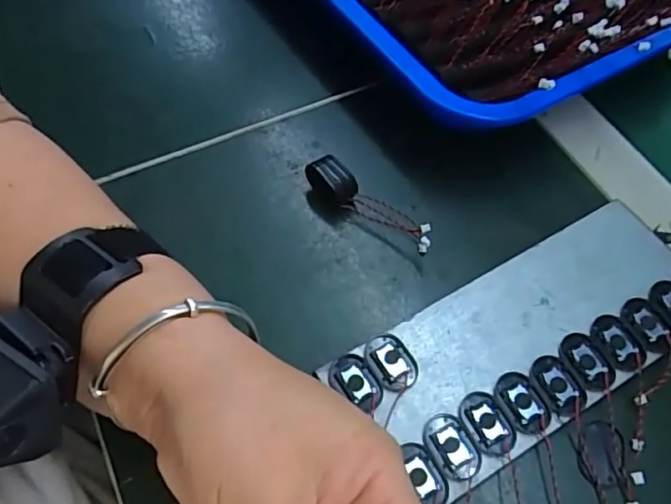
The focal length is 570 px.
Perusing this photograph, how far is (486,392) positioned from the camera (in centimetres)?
26.3

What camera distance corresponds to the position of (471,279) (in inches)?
11.56

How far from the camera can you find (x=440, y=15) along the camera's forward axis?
1.155 feet

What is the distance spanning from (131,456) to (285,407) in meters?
0.109

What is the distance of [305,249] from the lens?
308 mm

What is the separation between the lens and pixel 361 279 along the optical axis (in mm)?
301

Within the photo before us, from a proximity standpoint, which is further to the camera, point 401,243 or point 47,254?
point 401,243

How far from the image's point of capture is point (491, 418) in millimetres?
255

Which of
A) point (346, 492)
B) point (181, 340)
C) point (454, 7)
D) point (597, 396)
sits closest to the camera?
point (346, 492)

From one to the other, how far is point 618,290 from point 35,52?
16.32 inches

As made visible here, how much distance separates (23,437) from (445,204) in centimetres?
23.2

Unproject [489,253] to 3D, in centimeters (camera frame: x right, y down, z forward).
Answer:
(8.3, 0.1, 30.5)

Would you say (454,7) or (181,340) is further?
(454,7)

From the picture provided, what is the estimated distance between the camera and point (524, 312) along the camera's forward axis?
0.936 feet

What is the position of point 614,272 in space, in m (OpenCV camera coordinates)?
(0.145, 0.011, 0.296)

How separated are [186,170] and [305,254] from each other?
93 millimetres

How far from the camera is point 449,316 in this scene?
283mm

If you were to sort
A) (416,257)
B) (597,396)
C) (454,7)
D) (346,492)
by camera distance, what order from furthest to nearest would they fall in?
(454,7)
(416,257)
(597,396)
(346,492)

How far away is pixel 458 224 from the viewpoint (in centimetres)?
31.6

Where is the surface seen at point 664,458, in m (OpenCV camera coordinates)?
(0.147, 0.092, 0.253)

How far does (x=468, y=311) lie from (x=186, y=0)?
310mm

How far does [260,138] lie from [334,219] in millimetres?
75
